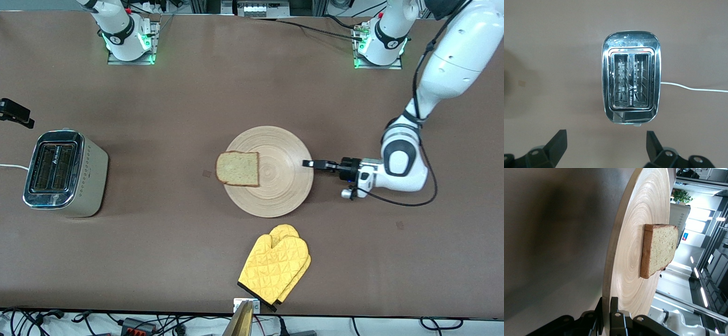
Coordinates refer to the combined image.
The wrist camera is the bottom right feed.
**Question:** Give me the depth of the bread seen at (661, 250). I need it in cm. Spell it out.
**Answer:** twenty-five centimetres

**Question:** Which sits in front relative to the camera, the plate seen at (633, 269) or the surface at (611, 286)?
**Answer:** the surface at (611, 286)

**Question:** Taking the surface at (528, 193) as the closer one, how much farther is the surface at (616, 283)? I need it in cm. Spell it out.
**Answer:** four centimetres

